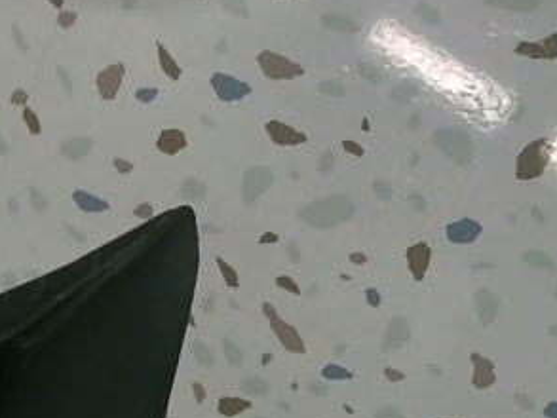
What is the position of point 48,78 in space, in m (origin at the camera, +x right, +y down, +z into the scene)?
(-0.107, -0.062, 0.371)

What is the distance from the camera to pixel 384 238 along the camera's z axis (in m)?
0.338

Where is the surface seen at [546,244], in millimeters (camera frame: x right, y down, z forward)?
(114, 16, 310)

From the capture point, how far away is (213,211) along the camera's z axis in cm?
36.7

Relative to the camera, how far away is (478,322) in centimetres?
33.8

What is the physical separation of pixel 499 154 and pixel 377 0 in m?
0.081

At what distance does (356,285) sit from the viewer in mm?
354

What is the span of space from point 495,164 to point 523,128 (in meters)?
0.020

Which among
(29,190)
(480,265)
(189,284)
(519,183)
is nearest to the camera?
(189,284)

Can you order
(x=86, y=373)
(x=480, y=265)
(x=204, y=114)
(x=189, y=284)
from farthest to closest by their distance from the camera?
(x=204, y=114) > (x=480, y=265) > (x=189, y=284) > (x=86, y=373)

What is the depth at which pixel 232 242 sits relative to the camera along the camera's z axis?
370 millimetres

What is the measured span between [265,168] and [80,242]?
0.379 ft

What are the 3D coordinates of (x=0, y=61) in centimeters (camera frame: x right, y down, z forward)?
(-13.1, -7.1, 37.8)

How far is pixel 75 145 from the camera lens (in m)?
0.382

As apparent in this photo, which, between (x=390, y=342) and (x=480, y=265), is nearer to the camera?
(x=480, y=265)

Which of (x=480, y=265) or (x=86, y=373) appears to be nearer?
(x=86, y=373)

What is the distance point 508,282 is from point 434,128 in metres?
0.077

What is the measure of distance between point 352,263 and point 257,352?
0.252 feet

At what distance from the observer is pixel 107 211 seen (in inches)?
15.40

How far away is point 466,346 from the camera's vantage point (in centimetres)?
34.5

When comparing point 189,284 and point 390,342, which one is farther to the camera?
point 390,342

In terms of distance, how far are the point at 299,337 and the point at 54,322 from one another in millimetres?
288

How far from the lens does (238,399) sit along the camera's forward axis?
410mm
